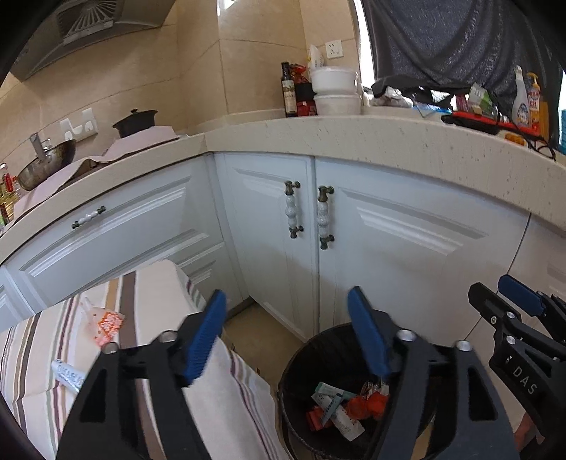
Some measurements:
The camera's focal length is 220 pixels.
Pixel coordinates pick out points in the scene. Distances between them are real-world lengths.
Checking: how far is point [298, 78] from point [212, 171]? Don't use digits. Four hundred eighty-three millimetres.
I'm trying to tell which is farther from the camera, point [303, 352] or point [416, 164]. Point [303, 352].
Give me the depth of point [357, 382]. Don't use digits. Three hundred fifty-five millimetres.
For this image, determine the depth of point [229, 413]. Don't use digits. One hundred thirty millimetres.
